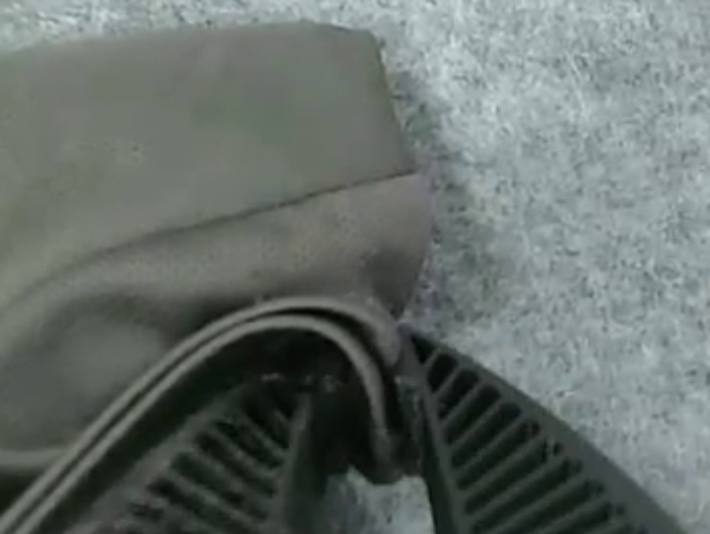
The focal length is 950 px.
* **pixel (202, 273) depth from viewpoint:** 14.6 centimetres.
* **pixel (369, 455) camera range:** 13.0 centimetres.
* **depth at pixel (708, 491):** 17.1 centimetres.
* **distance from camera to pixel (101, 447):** 13.5 centimetres.
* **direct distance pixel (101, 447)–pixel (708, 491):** 10.7 centimetres.
